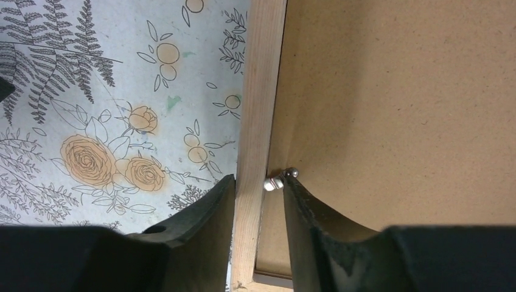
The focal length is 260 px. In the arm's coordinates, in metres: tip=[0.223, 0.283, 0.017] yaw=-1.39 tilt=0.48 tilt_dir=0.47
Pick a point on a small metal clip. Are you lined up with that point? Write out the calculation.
Small metal clip: at (273, 184)
Spot straight below the gripper: (259, 181)
Gap right in the picture ≈ 0.008 m
Gap up in the picture ≈ 0.000 m
Picture right, in the arm's axes = (cos(yaw), sin(yaw)) = (cos(-1.39), sin(-1.39)) = (0.180, -0.984)
Picture up, in the arm's axes = (-sin(yaw), cos(yaw)) = (0.984, 0.180)
Move = gap right · picture right + gap up · picture up = 0.008 · (0.180, -0.984) + 0.000 · (0.984, 0.180) = (0.001, -0.008) m
Target = tip + move = (0.223, 0.283) + (0.001, -0.008) = (0.224, 0.275) m
Distance to move = √(0.001² + (-0.008)²) = 0.008 m
Lined up (within 0.02 m)? 0.008 < 0.02, so yes
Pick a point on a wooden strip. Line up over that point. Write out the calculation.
Wooden strip: at (255, 81)
Spot straight below the gripper: (259, 181)
Gap right in the picture ≈ 0.000 m
Gap up in the picture ≈ 0.057 m
Picture right, in the arm's axes = (cos(yaw), sin(yaw)) = (cos(-1.39), sin(-1.39)) = (0.180, -0.984)
Picture up, in the arm's axes = (-sin(yaw), cos(yaw)) = (0.984, 0.180)
Move = gap right · picture right + gap up · picture up = 0.000 · (0.180, -0.984) + 0.057 · (0.984, 0.180) = (0.056, 0.010) m
Target = tip + move = (0.223, 0.283) + (0.056, 0.010) = (0.279, 0.293) m
Distance to move = √(0.056² + 0.010²) = 0.057 m
Already lined up (within 0.02 m)? 0.057 ≥ 0.02, so no
